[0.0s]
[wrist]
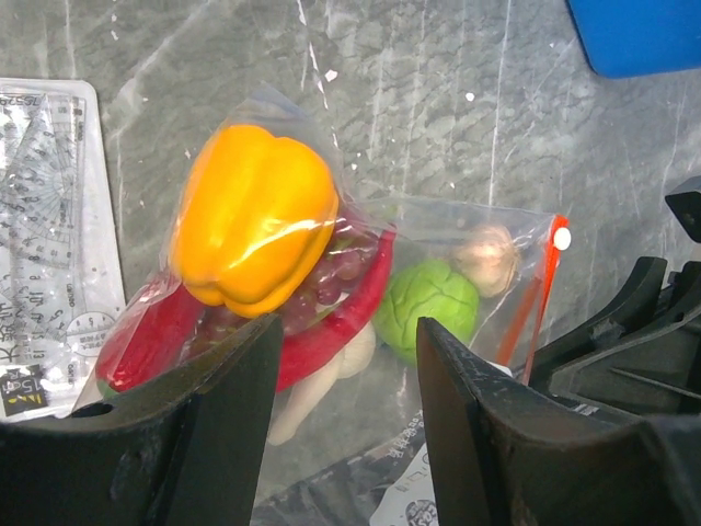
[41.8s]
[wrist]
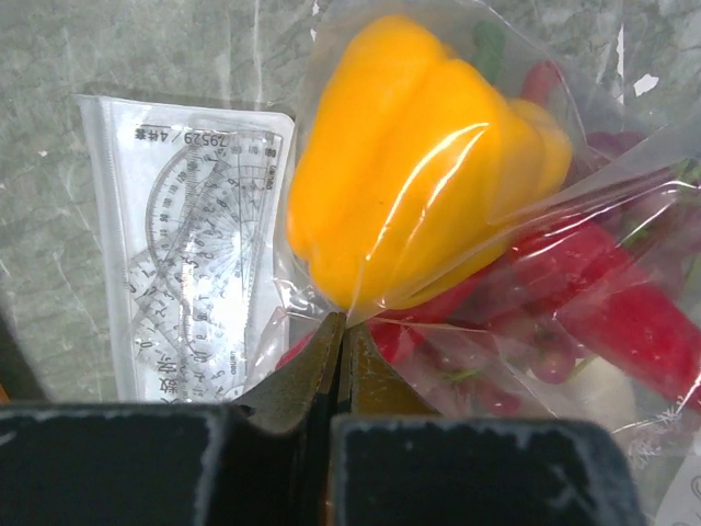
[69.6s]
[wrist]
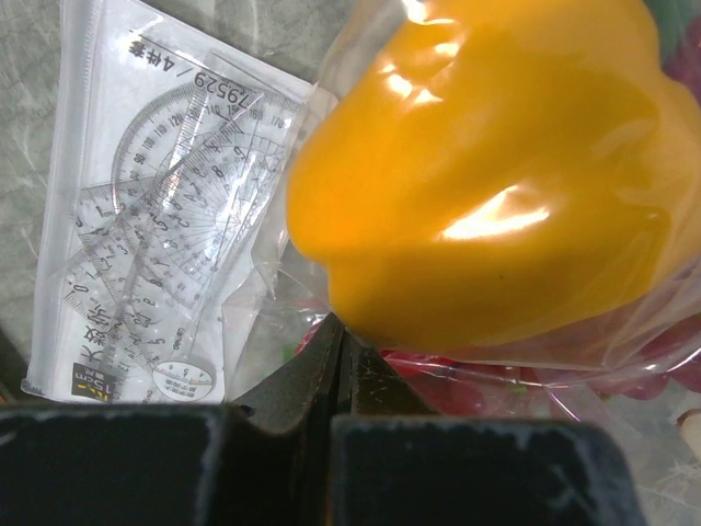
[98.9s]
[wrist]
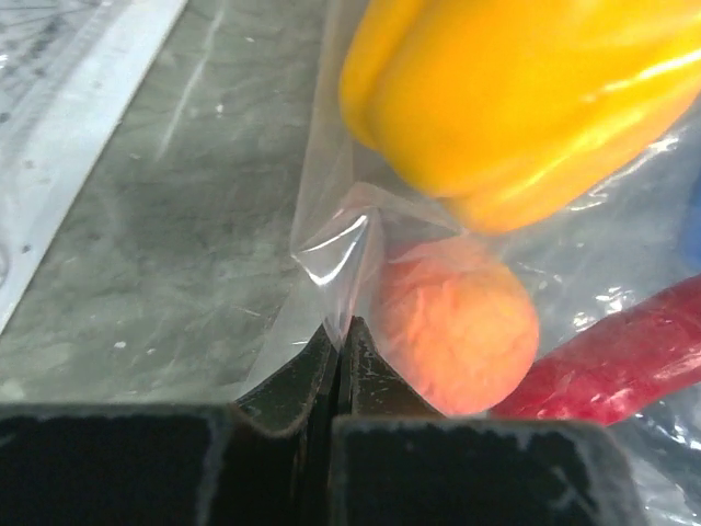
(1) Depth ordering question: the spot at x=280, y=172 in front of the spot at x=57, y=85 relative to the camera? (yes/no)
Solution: no
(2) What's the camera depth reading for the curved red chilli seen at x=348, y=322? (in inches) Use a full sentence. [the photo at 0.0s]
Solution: The curved red chilli seen at x=348, y=322 sits about 10 inches away.
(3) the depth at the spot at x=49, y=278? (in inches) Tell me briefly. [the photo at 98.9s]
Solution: I'd say 6 inches.
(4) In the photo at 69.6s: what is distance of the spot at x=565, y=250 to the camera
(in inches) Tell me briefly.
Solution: 3 inches.
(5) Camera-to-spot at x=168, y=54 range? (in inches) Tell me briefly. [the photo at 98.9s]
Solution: I'd estimate 5 inches.
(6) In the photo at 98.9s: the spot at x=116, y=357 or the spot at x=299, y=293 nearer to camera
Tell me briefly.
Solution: The spot at x=116, y=357 is closer to the camera.
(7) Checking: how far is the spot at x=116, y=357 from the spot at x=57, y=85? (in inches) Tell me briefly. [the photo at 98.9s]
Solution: It comes to 4 inches.
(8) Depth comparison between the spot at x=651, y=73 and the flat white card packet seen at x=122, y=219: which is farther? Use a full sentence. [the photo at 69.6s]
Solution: The flat white card packet seen at x=122, y=219 lies farther out.
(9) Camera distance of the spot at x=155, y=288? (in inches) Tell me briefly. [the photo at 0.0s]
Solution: I'd estimate 9 inches.
